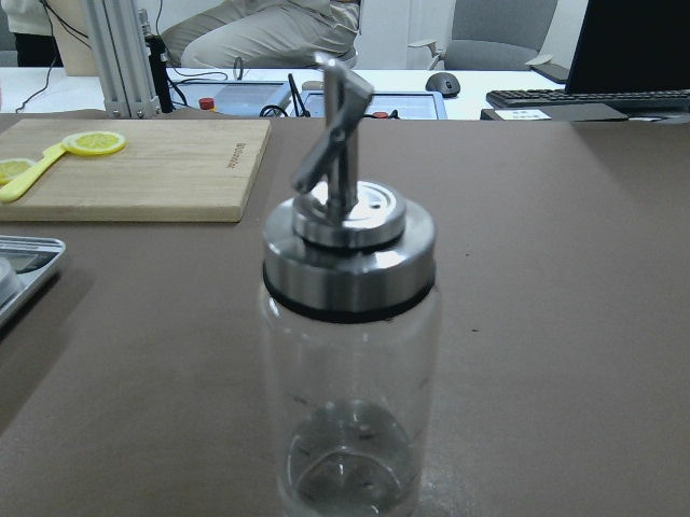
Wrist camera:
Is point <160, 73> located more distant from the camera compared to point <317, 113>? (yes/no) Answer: No
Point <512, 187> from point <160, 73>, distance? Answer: The distance is about 57 cm.
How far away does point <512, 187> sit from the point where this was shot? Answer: That's 53 cm.
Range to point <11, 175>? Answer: Looks like 51 cm.
